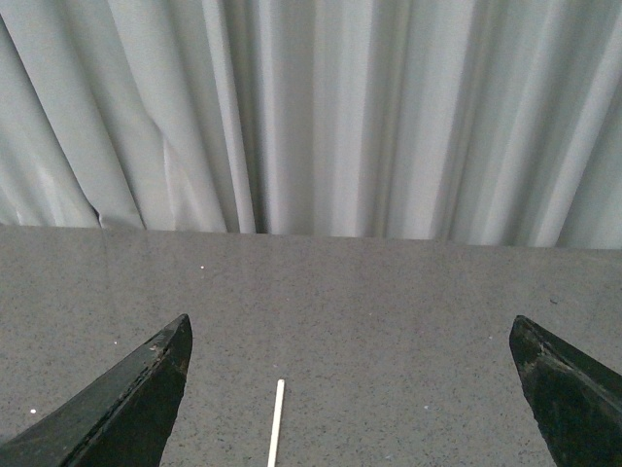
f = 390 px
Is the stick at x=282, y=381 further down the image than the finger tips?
Yes.
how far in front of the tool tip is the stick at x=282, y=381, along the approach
20.7 cm.
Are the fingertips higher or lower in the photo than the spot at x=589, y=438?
Higher.
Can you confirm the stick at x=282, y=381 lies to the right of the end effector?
No.
